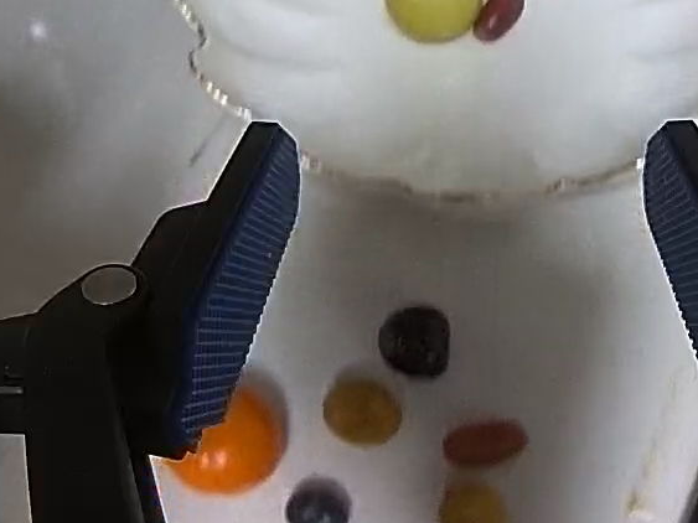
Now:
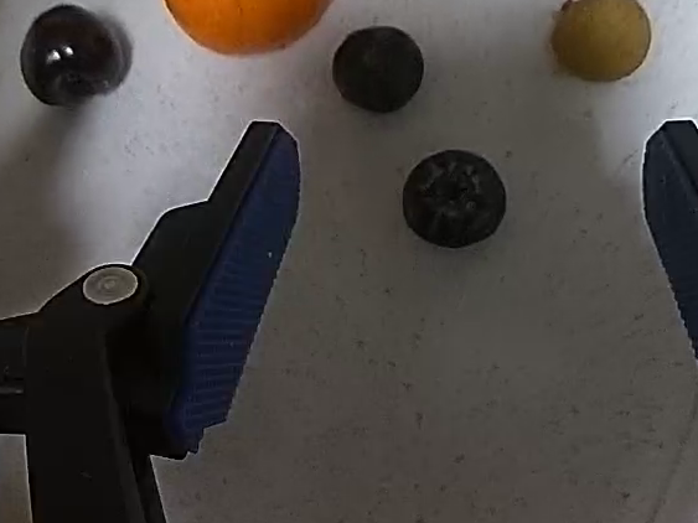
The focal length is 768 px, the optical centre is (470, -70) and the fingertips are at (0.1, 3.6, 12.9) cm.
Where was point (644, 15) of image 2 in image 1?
[502, 509]
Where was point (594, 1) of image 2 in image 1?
[468, 495]
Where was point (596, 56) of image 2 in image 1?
out of view
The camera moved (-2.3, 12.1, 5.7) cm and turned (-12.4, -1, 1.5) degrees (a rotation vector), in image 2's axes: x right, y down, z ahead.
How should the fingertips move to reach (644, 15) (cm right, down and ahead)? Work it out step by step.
Match in image 1: (502, 509)
Lens distortion: too large to triangulate
Depth ≈ 17.8 cm
Right of the camera = (x − centre x) × depth / focal length = (644 − 470) × 17.8 / 768 = 4.0 cm
Down from the camera = (y − centre y) × depth / focal length = (15 − (-70)) × 17.8 / 768 = 2.0 cm
Offset = (right, down, depth) − fingertips = (4.0, 2.0, 17.8) − (0.1, 3.6, 12.9) = (3.9, -1.6, 4.9) cm
If I closed now, would that point be between the fingertips? no
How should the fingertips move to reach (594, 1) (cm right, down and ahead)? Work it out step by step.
Match in image 1: (468, 495)
Lens distortion: too large to triangulate
Depth ≈ 17.8 cm
Right of the camera = (x − centre x) × depth / focal length = (594 − 470) × 17.8 / 768 = 2.9 cm
Down from the camera = (y − centre y) × depth / focal length = (1 − (-70)) × 17.8 / 768 = 1.6 cm
Offset = (right, down, depth) − fingertips = (2.9, 1.6, 17.8) − (0.1, 3.6, 12.9) = (2.8, -2.0, 4.9) cm
If I closed now, would that point be between the fingertips? no
